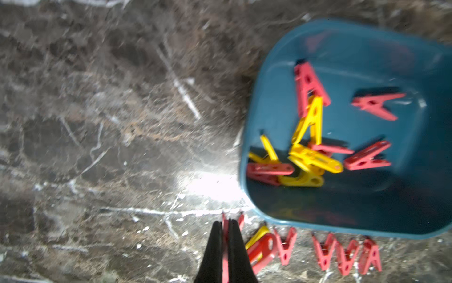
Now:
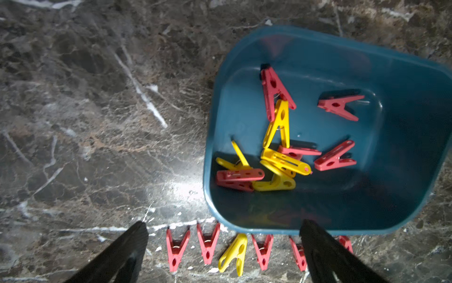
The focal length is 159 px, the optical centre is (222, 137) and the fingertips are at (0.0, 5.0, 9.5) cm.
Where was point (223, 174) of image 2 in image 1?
[252, 166]
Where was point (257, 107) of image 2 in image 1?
[289, 103]
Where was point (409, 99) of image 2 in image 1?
out of view
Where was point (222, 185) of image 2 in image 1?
[251, 177]
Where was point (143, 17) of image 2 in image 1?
[184, 13]
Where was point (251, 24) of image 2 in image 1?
[288, 19]
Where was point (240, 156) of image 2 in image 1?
[269, 150]
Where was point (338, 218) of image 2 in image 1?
[368, 219]
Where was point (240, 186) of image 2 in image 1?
[267, 180]
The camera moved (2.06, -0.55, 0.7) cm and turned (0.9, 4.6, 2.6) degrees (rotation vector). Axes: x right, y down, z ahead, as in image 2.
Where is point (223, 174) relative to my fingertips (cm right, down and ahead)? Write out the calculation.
Same point in image 1: (252, 166)
Lens distortion: small
Without the rotation = (252, 166) rotated by (-0.9, -4.6, -2.6) degrees = (240, 167)
Shift in x = 240 - 223 = 17 px
Pixels from centre = 240 - 222 = 18 px
Depth = (focal length * move right - pixels from centre * move ahead) / shift = (159 * 2.06 - 18 * 0.7) / 17 = (327.54 - 12.6) / 17 = 314.94 / 17 = 18.5 cm
Right of the camera ~ 0.1 cm
Down from the camera ~ 4.0 cm
Offset = (right, down, depth) - fingertips = (0.1, 4.0, 18.5) - (0.0, 5.0, 9.5) = (0.1, -1.0, 9.0) cm
If I closed now, would that point be between the fingertips? no
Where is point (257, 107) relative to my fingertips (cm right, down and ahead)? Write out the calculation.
Same point in image 1: (289, 103)
Lens distortion: small
Without the rotation = (289, 103) rotated by (-0.9, -4.6, -2.6) degrees = (273, 104)
Shift in x = 273 - 257 = 16 px
Pixels from centre = 273 - 222 = 51 px
Depth = (focal length * move right - pixels from centre * move ahead) / shift = (159 * 2.06 - 51 * 0.7) / 16 = (327.54 - 35.7) / 16 = 291.84 / 16 = 18.2 cm
Right of the camera ~ 4.1 cm
Down from the camera ~ -3.2 cm
Offset = (right, down, depth) - fingertips = (4.1, -3.2, 18.2) - (0.0, 5.0, 9.5) = (4.1, -8.2, 8.7) cm
If I closed now, would that point be between the fingertips? no
